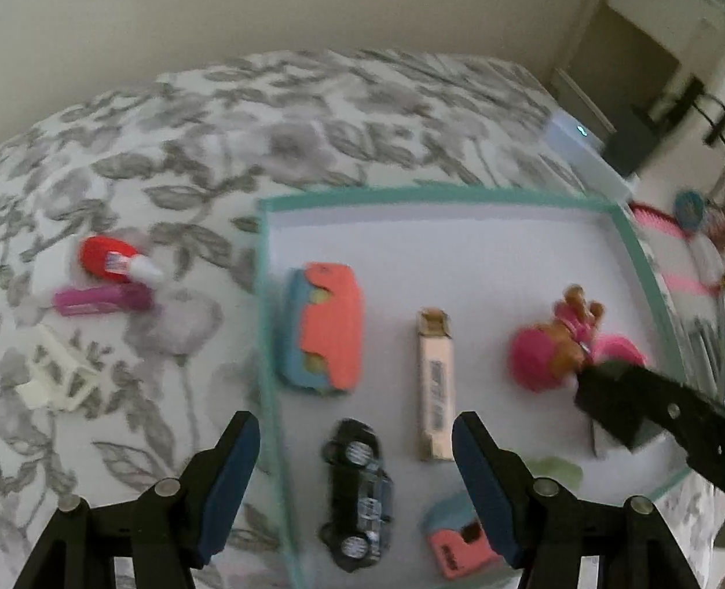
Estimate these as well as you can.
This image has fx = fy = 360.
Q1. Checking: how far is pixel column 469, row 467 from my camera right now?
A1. Pixel column 469, row 467 sits about 9.1 centimetres away.

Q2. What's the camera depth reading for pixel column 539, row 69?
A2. The depth is 44.9 centimetres.

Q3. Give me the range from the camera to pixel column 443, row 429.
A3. Pixel column 443, row 429 sits about 16.3 centimetres away.

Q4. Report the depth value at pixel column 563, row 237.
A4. That's 25.8 centimetres.

